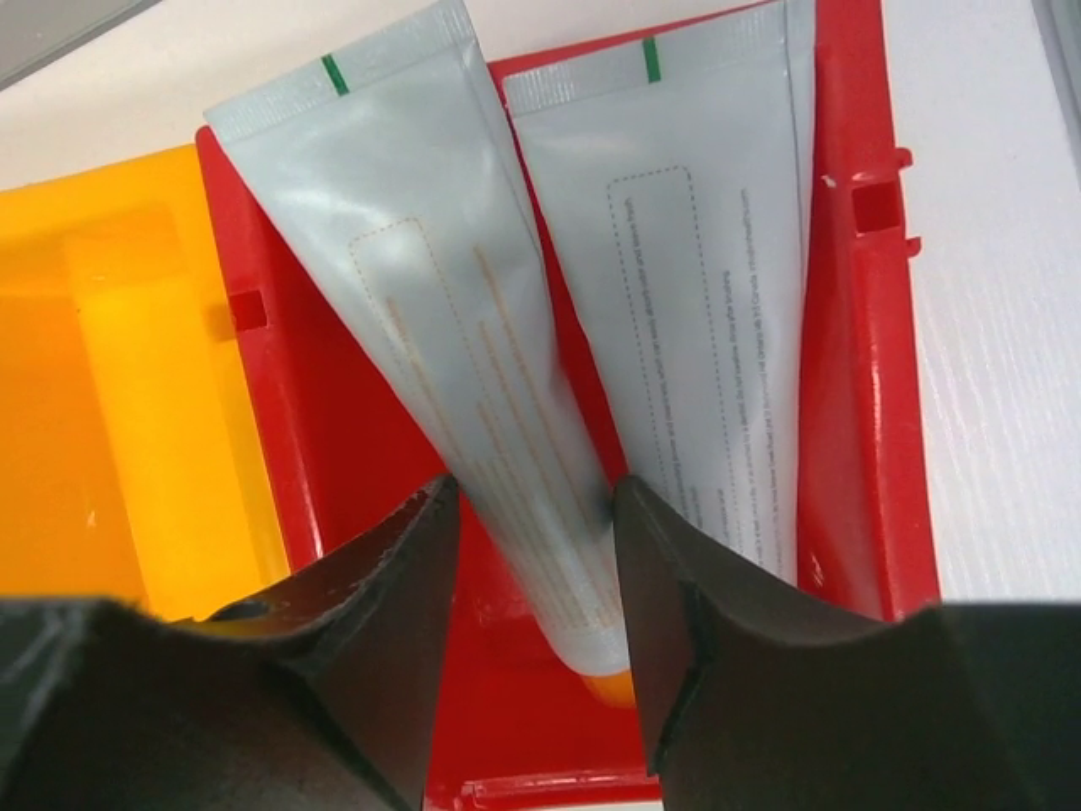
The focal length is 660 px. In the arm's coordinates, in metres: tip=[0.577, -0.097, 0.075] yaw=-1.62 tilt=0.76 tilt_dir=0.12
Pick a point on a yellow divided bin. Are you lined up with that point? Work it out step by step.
Yellow divided bin: pixel (137, 499)
Where the gripper would land if lowered straight down: (536, 487)
Gap right in the image ≈ -0.147 m
Gap up in the image ≈ -0.022 m
Image right, in the arm's axes = (cos(yaw), sin(yaw)) = (cos(-1.62), sin(-1.62)) = (-0.049, -0.999)
Image up, in the arm's axes = (-sin(yaw), cos(yaw)) = (0.999, -0.049)
Move = gap right × image right + gap up × image up = -0.147 × (-0.049, -0.999) + (-0.022) × (0.999, -0.049) = (-0.015, 0.148) m
Target = tip + move = (0.577, -0.097) + (-0.015, 0.148) = (0.562, 0.051) m
Distance to move = √((-0.015)² + 0.148²) = 0.149 m
Lined up (within 0.02 m)? 0.149 ≥ 0.02, so no
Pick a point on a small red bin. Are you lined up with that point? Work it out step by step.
Small red bin: pixel (524, 735)
Where the gripper would land if lowered straight down: (536, 487)
Gap right in the image ≈ -0.007 m
Gap up in the image ≈ -0.076 m
Image right, in the arm's axes = (cos(yaw), sin(yaw)) = (cos(-1.62), sin(-1.62)) = (-0.049, -0.999)
Image up, in the arm's axes = (-sin(yaw), cos(yaw)) = (0.999, -0.049)
Move = gap right × image right + gap up × image up = -0.007 × (-0.049, -0.999) + (-0.076) × (0.999, -0.049) = (-0.076, 0.011) m
Target = tip + move = (0.577, -0.097) + (-0.076, 0.011) = (0.501, -0.086) m
Distance to move = √((-0.076)² + 0.011²) = 0.077 m
Lined up (within 0.02 m)? 0.077 ≥ 0.02, so no
